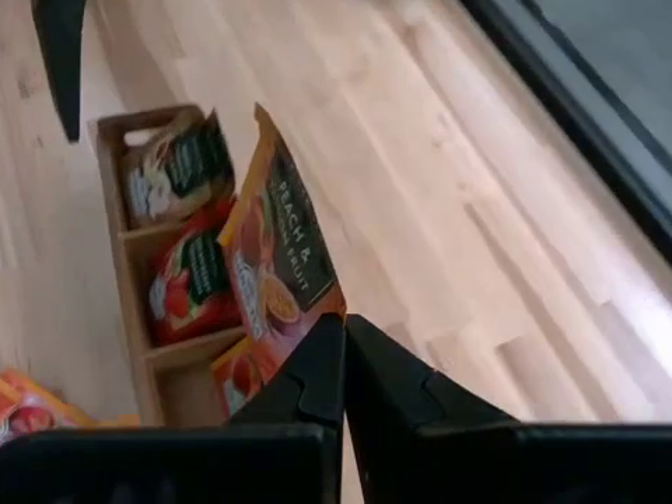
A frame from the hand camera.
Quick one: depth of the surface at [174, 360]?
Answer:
The surface at [174, 360] appears at a camera distance of 25.9 cm.
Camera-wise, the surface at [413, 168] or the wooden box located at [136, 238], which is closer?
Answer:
In the depth comparison of the surface at [413, 168] and the wooden box located at [136, 238], the closer one is the wooden box located at [136, 238].
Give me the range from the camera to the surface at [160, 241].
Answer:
The surface at [160, 241] lies at roughly 28.2 cm from the camera.
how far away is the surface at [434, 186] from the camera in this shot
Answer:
From the lens, the surface at [434, 186] is about 39.1 cm away.
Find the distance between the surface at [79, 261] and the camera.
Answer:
In this image, the depth of the surface at [79, 261] is roughly 30.9 cm.
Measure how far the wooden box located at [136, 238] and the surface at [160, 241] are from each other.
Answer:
The wooden box located at [136, 238] and the surface at [160, 241] are 1.5 cm apart.
